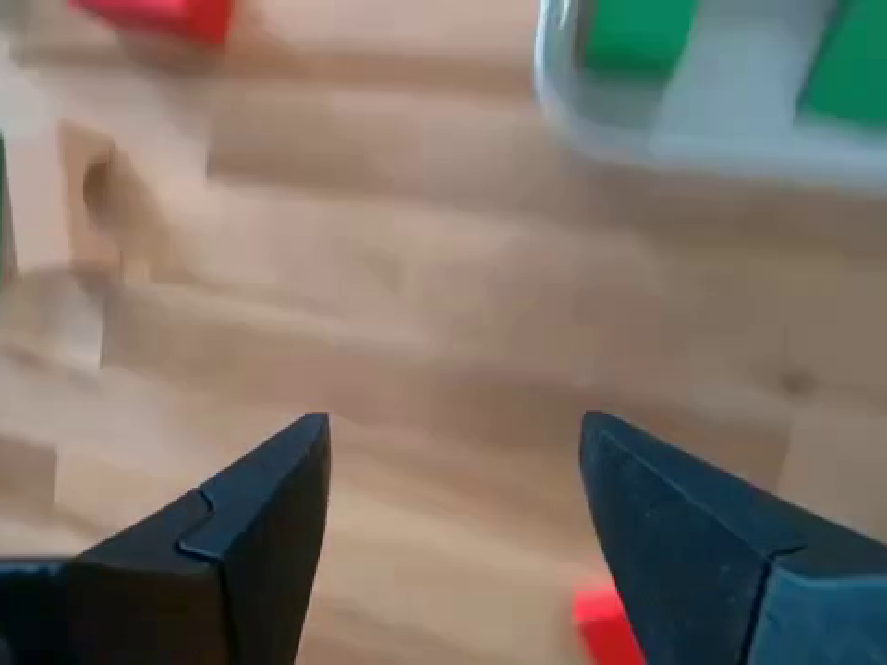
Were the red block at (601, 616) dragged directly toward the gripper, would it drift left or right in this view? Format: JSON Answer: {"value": "left"}
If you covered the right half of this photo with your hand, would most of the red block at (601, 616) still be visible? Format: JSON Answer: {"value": "no"}
